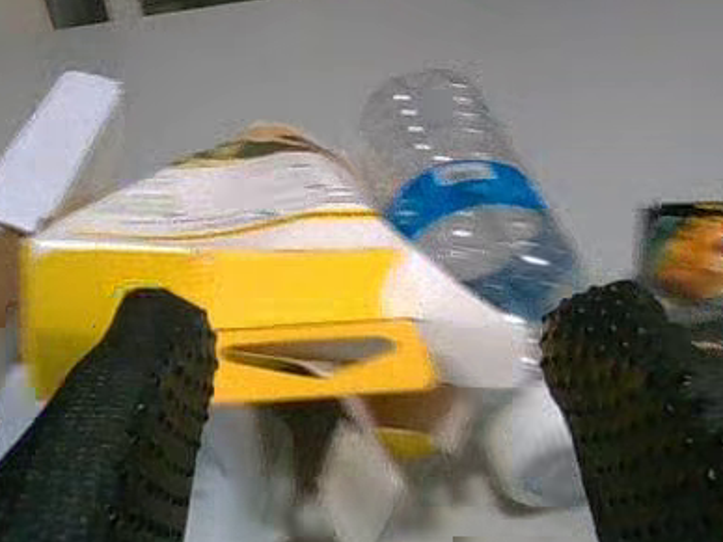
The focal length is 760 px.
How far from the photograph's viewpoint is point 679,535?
7.4 cm

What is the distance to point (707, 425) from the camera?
0.071 m

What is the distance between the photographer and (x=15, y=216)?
202 mm

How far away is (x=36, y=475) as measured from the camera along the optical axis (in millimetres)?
63

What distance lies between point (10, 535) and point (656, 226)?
181 mm

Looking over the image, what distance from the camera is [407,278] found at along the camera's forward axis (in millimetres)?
161

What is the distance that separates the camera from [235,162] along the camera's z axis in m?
0.210

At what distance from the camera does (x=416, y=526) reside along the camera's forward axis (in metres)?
0.171

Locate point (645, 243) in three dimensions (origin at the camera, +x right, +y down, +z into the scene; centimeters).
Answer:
(7.5, -0.8, 20.2)

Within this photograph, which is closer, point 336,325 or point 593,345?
point 593,345

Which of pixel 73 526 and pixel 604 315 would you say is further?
pixel 604 315

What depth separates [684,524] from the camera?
0.073m

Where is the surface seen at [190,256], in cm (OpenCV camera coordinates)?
(-3.5, -0.3, 15.1)

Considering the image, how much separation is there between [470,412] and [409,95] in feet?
0.355

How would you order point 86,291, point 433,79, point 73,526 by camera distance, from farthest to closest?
point 433,79
point 86,291
point 73,526

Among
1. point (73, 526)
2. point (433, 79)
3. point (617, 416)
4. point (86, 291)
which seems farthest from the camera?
point (433, 79)

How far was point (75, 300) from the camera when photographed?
0.147m

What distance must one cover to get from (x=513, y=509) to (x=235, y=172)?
4.35 inches

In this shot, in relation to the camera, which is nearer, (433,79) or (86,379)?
(86,379)

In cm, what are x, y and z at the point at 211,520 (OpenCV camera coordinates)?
(-3.3, 5.5, 16.6)

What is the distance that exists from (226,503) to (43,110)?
0.485ft

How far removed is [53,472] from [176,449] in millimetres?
20
